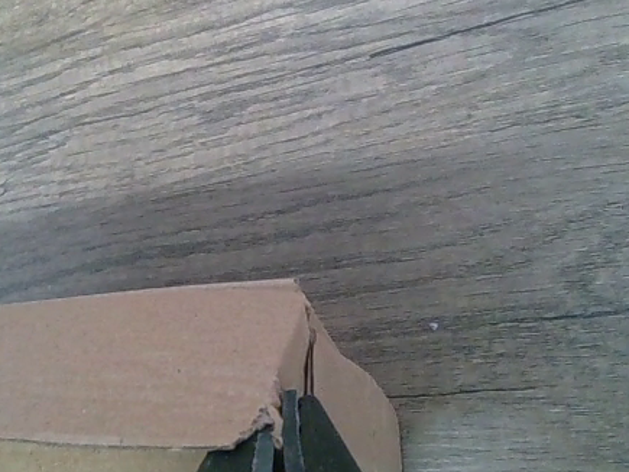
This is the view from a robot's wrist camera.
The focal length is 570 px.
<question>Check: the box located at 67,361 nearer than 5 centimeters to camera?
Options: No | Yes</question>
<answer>No</answer>
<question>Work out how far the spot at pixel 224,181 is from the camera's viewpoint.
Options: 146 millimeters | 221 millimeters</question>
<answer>221 millimeters</answer>
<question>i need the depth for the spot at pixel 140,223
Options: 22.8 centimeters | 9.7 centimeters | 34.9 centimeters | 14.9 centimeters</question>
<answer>22.8 centimeters</answer>
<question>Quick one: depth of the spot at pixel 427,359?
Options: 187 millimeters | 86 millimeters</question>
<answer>187 millimeters</answer>
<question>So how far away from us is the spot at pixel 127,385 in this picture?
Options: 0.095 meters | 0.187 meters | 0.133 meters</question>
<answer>0.095 meters</answer>
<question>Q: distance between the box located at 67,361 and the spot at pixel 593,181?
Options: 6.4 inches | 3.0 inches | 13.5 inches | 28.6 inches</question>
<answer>6.4 inches</answer>
